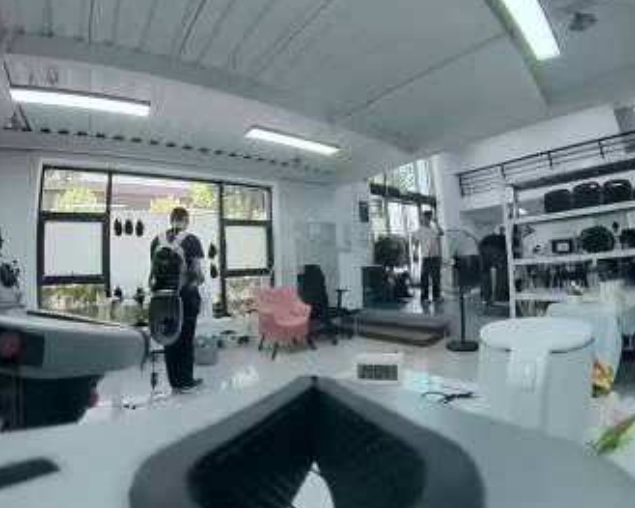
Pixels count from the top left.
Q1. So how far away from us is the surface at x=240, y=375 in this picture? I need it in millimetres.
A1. 3069 mm, roughly.

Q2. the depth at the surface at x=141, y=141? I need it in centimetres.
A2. The camera is 344.4 cm from the surface at x=141, y=141.

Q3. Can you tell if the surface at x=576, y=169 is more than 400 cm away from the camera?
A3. no

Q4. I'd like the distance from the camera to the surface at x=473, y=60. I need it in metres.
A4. 2.151 m.

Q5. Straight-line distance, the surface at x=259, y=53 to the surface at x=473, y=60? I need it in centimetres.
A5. That's roughly 191.7 cm.

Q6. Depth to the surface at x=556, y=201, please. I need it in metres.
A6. 2.340 m, roughly.

